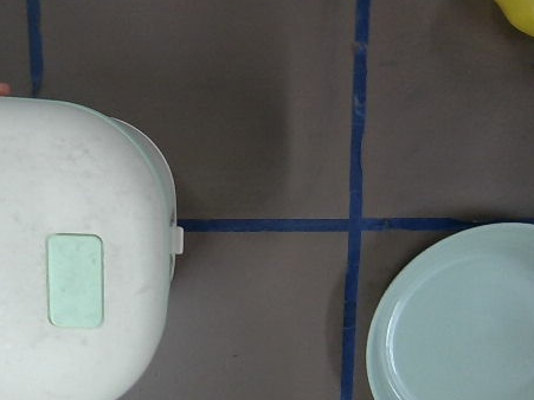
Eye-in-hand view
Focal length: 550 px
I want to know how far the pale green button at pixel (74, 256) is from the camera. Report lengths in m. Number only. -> 0.254
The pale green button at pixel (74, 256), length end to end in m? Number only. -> 0.044
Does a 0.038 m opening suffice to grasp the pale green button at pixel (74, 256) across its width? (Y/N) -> Y
